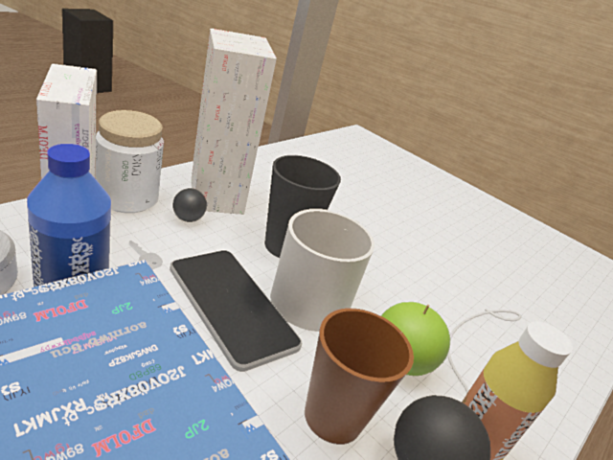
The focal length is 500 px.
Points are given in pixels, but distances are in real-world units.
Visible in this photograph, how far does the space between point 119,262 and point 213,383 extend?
0.211m

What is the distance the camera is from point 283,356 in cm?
44.0

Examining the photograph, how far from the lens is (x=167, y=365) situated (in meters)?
0.338

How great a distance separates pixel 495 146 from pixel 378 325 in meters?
2.581

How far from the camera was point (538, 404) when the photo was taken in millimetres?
355

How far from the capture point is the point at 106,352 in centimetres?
33.4

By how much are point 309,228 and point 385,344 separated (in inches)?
6.28

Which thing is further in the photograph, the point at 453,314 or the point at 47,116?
the point at 453,314

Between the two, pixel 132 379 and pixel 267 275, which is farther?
pixel 267 275

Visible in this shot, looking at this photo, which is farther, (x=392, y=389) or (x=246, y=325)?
(x=246, y=325)

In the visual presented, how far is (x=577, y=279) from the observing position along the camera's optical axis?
0.684 m

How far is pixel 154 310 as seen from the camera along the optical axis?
0.377 m

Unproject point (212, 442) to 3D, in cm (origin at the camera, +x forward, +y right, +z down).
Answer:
(30.1, -5.8, 13.0)

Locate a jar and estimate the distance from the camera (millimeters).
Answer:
[129, 159], 517 millimeters

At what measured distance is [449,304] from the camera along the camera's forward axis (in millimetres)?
569

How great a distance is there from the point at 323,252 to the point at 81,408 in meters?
0.289

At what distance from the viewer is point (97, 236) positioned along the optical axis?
0.388m

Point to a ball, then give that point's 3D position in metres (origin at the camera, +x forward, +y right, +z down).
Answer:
[190,205], at (0.550, -0.130, -0.027)

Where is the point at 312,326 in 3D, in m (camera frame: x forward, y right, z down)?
(0.475, 0.006, 0.092)
